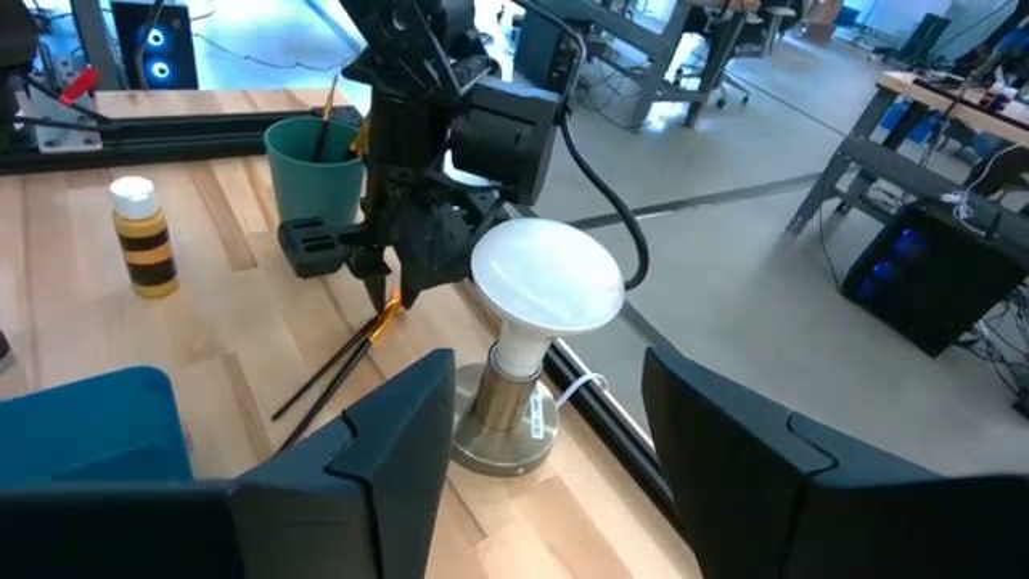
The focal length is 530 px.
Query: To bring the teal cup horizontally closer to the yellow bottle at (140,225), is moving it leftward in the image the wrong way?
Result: No
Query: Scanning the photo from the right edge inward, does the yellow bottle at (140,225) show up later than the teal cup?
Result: Yes
